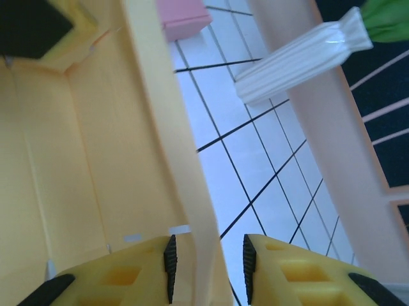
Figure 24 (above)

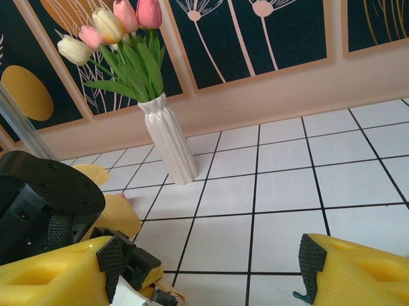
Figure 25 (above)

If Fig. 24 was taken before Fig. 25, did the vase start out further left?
No
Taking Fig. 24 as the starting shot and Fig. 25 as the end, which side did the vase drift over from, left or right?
Right
